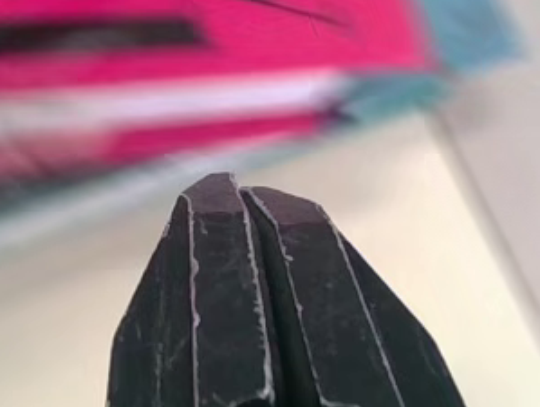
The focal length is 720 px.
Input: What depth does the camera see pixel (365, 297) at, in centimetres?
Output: 7.2 cm from the camera.
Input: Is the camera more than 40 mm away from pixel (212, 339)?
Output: yes
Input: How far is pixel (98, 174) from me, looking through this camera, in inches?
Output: Approximately 5.4 in.
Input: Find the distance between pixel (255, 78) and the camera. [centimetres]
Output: 14.2 cm, roughly.
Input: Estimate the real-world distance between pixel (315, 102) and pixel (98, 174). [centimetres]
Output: ~5.1 cm
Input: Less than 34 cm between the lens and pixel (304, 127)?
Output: yes
